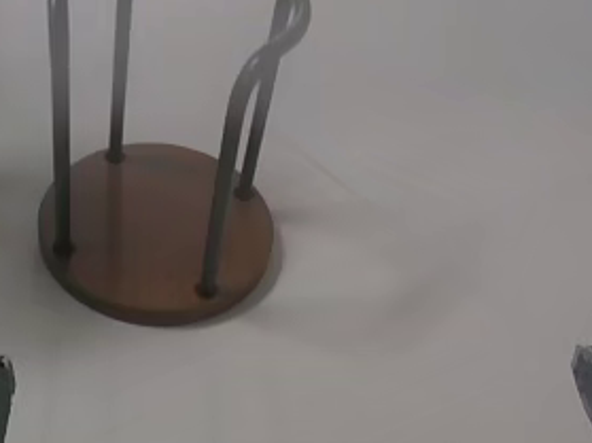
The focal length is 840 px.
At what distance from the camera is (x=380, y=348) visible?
36.4cm

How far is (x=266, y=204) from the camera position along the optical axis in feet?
1.319

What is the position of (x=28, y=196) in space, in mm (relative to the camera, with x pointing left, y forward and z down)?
(121, 374, -12)

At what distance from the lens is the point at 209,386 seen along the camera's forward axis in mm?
330

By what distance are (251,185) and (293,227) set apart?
2.8 cm

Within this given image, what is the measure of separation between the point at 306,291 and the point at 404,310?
1.78 inches

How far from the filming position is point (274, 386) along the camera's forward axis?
33.8 centimetres

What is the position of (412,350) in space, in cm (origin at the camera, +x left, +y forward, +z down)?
(-5.0, 36.8, 5.7)

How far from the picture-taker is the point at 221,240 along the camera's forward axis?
350 mm

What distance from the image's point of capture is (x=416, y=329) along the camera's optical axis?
0.376 m

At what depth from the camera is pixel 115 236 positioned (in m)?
0.362

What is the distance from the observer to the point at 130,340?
0.336 meters

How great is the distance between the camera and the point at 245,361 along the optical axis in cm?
34.3

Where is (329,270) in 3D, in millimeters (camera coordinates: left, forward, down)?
(-15, 389, 23)
